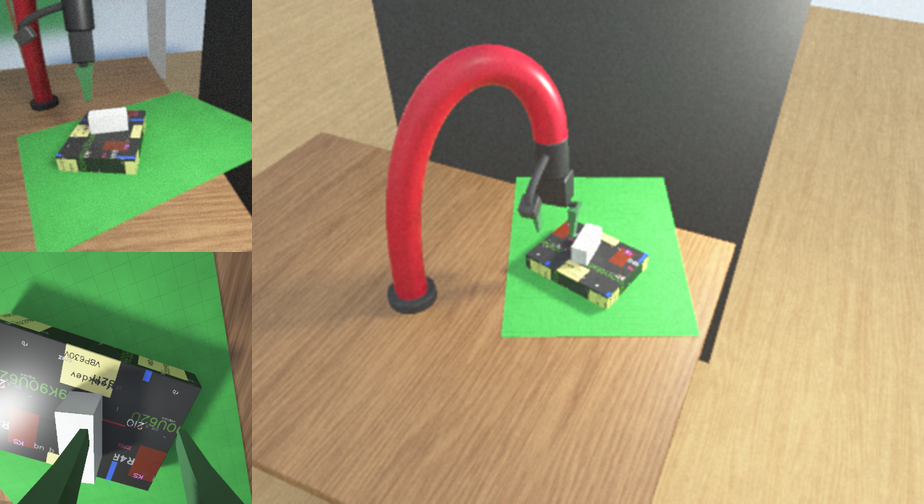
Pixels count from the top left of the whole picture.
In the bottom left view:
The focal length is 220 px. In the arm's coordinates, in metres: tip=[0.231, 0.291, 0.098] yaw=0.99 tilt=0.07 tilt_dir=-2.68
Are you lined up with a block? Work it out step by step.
Block: at (82, 416)
Where the gripper would land: (137, 397)
Offset right in the image ~ -0.042 m
Offset up in the image ~ 0.001 m
Image right, in the arm's axes = (cos(yaw), sin(yaw)) = (cos(0.99), sin(0.99)) = (0.549, 0.836)
Image up, in the arm's axes = (-sin(yaw), cos(yaw)) = (-0.836, 0.549)
Move = offset right * image right + offset up * image up = -0.042 * (0.549, 0.836) + 0.001 * (-0.836, 0.549) = (-0.024, -0.035) m
Target = tip + move = (0.231, 0.291) + (-0.024, -0.035) = (0.207, 0.256) m
Length of the move = sqrt((-0.024)**2 + (-0.035)**2) = 0.042 m
Lined up (within 0.02 m)? 0.042 >= 0.02, so no
